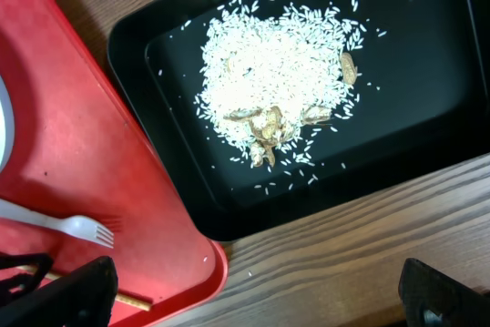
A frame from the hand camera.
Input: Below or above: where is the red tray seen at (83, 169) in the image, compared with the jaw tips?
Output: above
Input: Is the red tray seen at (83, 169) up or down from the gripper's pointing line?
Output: down
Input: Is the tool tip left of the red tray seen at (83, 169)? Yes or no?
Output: no
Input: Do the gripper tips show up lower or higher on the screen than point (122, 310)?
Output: higher
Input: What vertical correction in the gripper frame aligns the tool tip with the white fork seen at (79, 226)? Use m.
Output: down 0.108
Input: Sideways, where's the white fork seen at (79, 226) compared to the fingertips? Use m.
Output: left 0.179
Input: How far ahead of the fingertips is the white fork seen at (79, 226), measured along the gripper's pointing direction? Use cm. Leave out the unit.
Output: 16.7
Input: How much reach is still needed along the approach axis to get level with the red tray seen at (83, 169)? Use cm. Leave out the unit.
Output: 17.9
